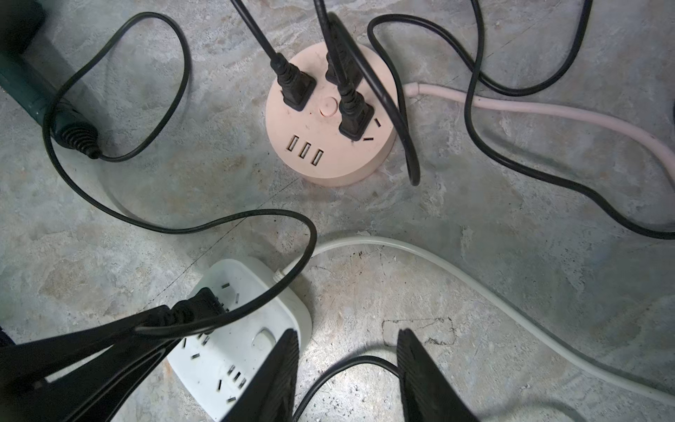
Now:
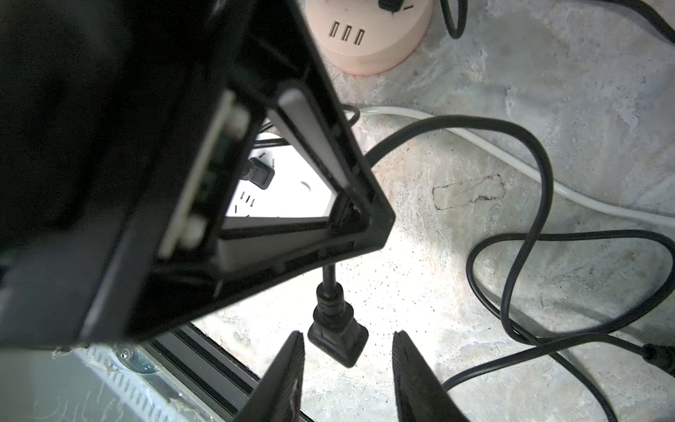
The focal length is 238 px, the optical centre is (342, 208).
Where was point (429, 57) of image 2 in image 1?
[389, 180]
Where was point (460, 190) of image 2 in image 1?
[410, 328]
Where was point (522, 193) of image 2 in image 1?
[472, 343]
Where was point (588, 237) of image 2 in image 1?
[535, 404]
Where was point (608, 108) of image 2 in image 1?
[557, 269]
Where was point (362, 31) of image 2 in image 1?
[320, 151]
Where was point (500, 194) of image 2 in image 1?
[450, 341]
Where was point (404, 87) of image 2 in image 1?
[363, 205]
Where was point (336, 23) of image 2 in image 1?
[296, 137]
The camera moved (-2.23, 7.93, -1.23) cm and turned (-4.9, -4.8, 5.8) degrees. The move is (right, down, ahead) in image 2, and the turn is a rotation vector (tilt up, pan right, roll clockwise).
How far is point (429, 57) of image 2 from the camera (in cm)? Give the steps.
Match in image 1: (389, 180)
Lens distortion: small, but non-square pixels can throw off triangulation
Estimated depth ≈ 20.8 cm
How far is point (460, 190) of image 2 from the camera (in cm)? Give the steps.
Match in image 1: (410, 328)
Lens distortion: small, but non-square pixels can throw off triangulation
Estimated depth ≈ 20.0 cm
